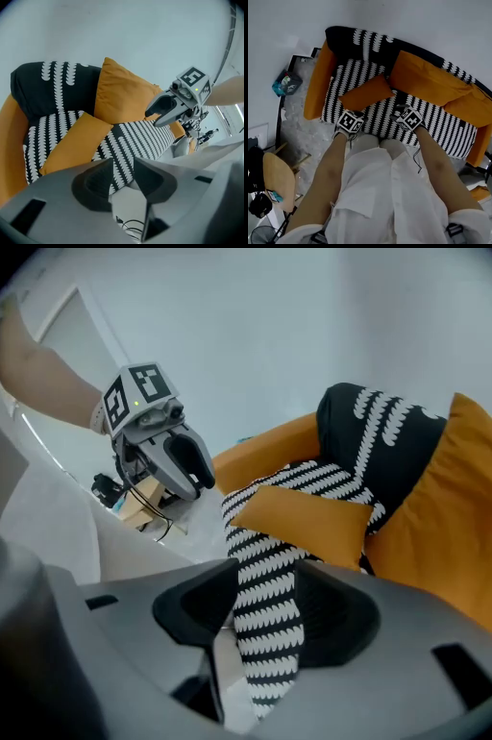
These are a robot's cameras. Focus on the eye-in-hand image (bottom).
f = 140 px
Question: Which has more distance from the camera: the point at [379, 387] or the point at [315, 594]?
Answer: I think the point at [379, 387].

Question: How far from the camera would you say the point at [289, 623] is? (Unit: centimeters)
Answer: Roughly 27.1 cm.

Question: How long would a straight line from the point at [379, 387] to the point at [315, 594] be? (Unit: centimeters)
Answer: 54.7 cm or so.

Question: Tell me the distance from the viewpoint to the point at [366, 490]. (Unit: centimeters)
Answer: Approximately 39.5 cm.

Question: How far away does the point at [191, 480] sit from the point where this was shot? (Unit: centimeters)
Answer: Roughly 20.0 cm from the viewpoint.

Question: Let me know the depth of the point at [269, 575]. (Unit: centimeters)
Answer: It's 36.2 cm away.

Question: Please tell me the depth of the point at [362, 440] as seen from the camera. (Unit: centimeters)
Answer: I'd estimate 34.3 cm.

